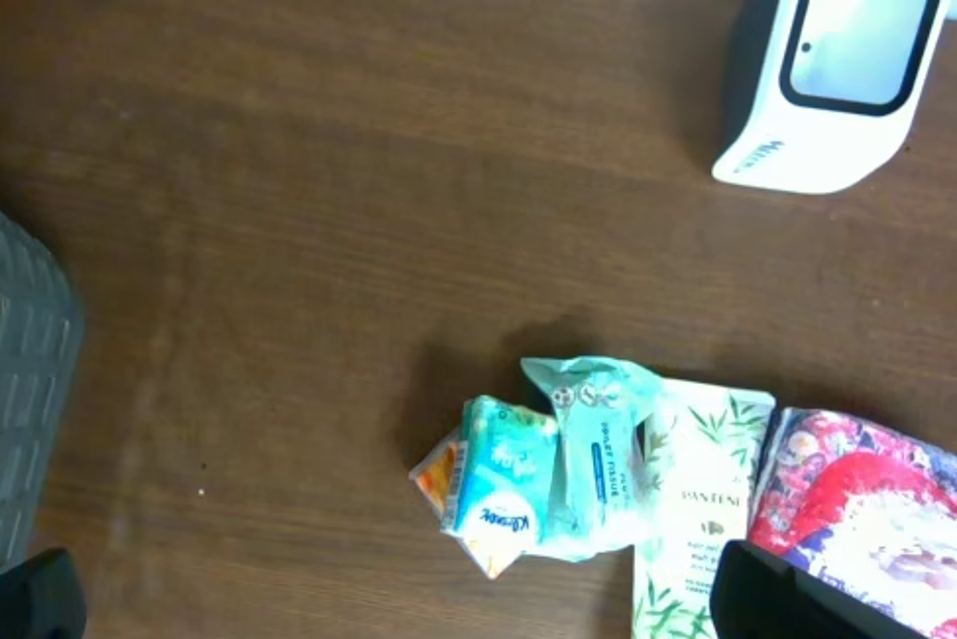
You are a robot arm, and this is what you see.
On a round trip from its current spot to the Pantene tube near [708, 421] and back, does the gripper's outbound leg head left in the camera view?
no

Should a stitched panorama frame go on the left or right edge to reveal more space on the Pantene tube's side of the gripper?
right

